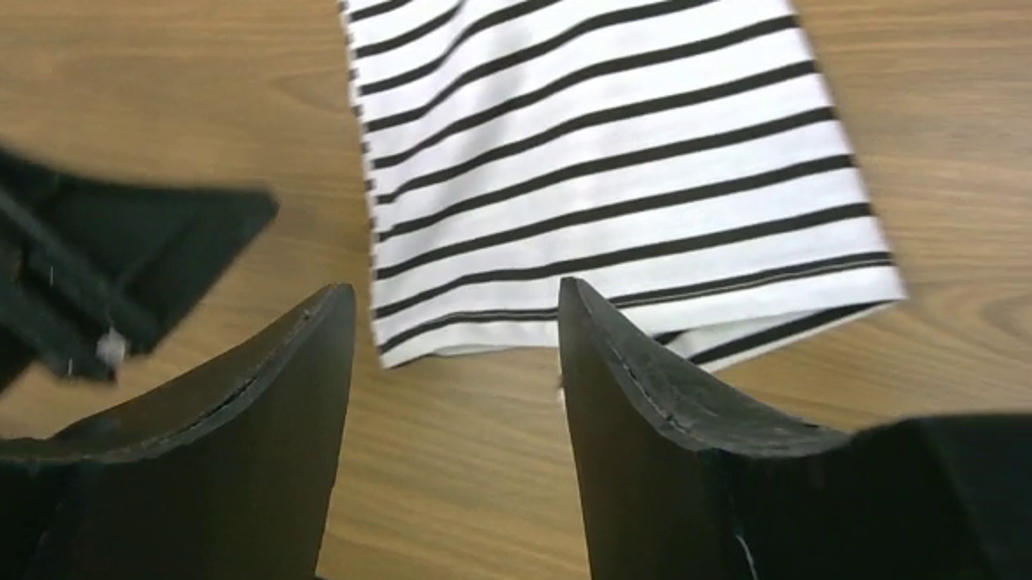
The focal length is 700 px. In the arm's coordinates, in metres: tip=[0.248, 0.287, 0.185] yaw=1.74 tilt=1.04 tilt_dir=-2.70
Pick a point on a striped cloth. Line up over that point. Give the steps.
Striped cloth: at (590, 99)
Where the gripper would land: (627, 290)
Gap right in the image ≈ -0.005 m
Gap up in the image ≈ 0.075 m
Image right, in the arm's axes = (cos(yaw), sin(yaw)) = (cos(1.74), sin(1.74)) = (-0.168, 0.986)
Image up, in the arm's axes = (-sin(yaw), cos(yaw)) = (-0.986, -0.168)
Move = gap right × image right + gap up × image up = -0.005 × (-0.168, 0.986) + 0.075 × (-0.986, -0.168) = (-0.073, -0.018) m
Goal = tip + move = (0.248, 0.287) + (-0.073, -0.018) = (0.175, 0.269) m
Length of the move = √((-0.073)² + (-0.018)²) = 0.075 m
Lined up before moving (within 0.02 m)? 0.075 ≥ 0.02, so no
